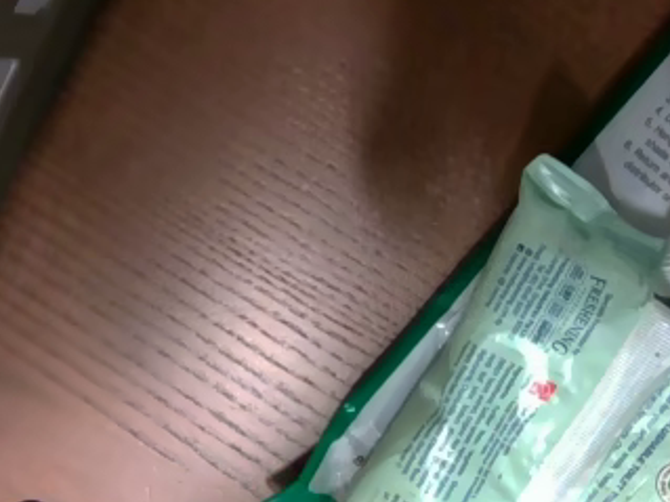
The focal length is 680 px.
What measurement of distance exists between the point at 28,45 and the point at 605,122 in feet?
0.442

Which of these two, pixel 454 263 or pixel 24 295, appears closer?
pixel 454 263

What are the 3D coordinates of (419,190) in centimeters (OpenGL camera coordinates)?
(2.3, 1.6, -18.9)

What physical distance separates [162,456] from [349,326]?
0.252 feet

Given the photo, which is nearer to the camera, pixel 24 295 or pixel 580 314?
pixel 580 314

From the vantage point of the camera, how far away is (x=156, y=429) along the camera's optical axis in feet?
0.709

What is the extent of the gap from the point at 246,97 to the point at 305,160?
2.3 centimetres

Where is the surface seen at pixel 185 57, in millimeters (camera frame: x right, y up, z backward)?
(-40, 52, -191)

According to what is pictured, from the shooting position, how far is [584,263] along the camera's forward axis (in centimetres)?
15.8

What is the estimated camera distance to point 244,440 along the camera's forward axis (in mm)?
212

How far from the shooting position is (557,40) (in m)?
0.176

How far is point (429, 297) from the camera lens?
194 millimetres

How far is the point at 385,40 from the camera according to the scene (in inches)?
7.18

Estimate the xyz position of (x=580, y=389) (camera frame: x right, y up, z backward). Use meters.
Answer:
(0.058, -0.033, -0.158)

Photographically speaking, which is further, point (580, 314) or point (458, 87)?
point (458, 87)

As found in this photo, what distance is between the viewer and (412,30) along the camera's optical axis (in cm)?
18.1

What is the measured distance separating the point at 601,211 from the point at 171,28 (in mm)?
122

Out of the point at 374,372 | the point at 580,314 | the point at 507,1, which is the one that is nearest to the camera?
the point at 580,314

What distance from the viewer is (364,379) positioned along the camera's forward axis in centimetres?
20.2

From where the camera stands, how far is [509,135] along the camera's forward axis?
7.17 inches

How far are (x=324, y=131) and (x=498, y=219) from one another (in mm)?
53

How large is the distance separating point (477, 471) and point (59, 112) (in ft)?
0.497

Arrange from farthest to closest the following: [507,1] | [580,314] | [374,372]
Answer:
[374,372], [507,1], [580,314]
